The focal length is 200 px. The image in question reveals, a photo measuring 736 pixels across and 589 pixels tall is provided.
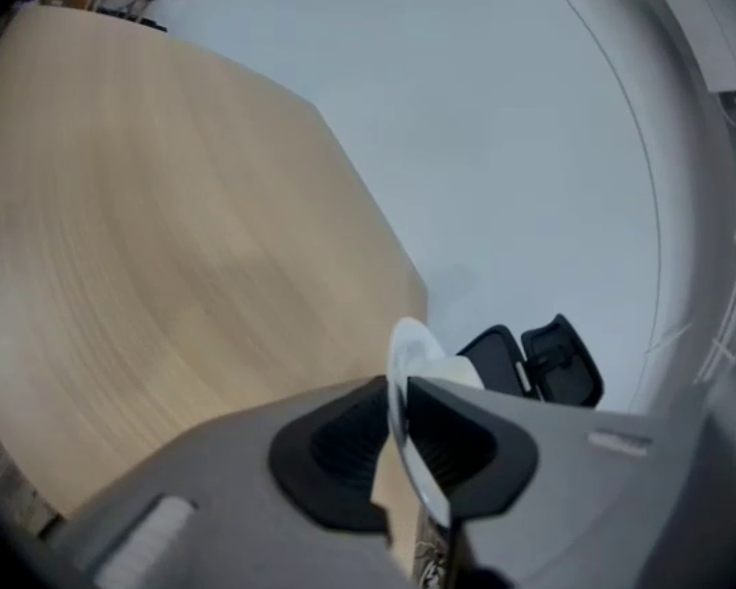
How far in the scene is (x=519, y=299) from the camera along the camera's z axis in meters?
0.885

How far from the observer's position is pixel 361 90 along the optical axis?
607mm

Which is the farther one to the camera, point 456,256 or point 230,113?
point 456,256

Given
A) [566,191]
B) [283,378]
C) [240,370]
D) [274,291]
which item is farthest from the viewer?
[566,191]

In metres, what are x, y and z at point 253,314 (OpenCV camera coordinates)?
(-0.132, 0.025, 0.224)

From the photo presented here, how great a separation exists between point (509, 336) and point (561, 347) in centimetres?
20.5

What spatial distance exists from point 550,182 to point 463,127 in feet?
1.444

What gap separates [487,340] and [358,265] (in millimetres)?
602

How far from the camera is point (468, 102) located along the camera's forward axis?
21.24 inches

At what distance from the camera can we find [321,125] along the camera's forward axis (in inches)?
25.45

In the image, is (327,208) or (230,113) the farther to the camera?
(327,208)

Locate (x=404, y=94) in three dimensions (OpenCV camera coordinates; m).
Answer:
(0.126, -0.778, 0.583)

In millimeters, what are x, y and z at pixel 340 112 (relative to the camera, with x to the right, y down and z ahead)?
(-130, -750, 669)

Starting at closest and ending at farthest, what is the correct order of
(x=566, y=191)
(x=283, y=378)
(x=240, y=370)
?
(x=240, y=370)
(x=283, y=378)
(x=566, y=191)

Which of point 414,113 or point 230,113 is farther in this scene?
point 414,113

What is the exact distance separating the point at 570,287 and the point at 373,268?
41.53 inches

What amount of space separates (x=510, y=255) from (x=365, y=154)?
781mm

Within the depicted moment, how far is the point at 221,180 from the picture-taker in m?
0.234

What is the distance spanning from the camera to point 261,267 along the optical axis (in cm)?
25.7

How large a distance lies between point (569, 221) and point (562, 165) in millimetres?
254

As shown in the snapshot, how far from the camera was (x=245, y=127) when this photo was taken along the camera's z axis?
300 millimetres

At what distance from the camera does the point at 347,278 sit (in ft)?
1.381

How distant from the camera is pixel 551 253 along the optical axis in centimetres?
73.1
